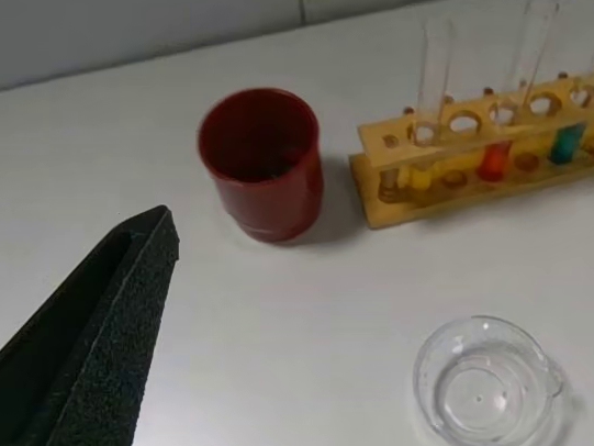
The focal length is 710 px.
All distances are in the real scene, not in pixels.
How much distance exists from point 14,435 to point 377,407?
0.42 m

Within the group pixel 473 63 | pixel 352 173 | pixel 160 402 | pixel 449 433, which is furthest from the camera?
pixel 473 63

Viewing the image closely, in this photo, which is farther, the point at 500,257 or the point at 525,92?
the point at 500,257

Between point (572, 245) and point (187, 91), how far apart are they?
1.146ft

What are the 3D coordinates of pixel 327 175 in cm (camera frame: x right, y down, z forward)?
(2.7, -3.8, 57.4)

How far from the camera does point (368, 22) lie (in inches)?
25.61

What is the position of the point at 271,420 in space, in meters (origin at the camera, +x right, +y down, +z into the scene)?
(-0.016, 0.134, 0.483)

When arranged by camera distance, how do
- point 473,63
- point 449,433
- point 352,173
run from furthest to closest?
1. point 473,63
2. point 352,173
3. point 449,433

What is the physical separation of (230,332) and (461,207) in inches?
7.84

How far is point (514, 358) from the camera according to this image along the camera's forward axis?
0.48 m

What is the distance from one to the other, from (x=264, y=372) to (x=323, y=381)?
4.3cm

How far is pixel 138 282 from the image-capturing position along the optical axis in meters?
0.11

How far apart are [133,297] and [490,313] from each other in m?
0.43

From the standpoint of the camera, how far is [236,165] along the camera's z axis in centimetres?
53.6

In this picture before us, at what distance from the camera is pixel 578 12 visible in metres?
0.63

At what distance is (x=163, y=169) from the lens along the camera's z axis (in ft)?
1.96

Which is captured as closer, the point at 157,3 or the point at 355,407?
the point at 355,407

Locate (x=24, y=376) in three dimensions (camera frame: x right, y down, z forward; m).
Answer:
(-0.032, 0.018, 0.088)

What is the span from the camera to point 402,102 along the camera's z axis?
60.0 centimetres

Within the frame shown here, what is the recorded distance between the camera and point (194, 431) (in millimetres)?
488

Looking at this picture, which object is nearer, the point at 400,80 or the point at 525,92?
the point at 525,92

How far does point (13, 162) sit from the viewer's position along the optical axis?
0.62m

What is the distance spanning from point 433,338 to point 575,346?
0.10 meters
